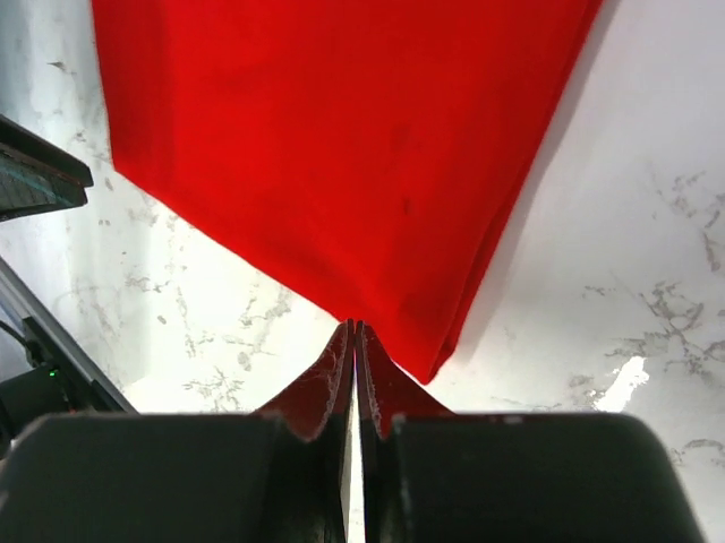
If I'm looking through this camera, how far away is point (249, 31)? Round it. ~18 cm
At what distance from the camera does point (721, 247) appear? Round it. ~12 cm
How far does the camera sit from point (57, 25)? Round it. ~30 cm
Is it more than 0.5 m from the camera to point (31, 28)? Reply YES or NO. NO
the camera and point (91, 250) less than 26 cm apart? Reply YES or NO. NO
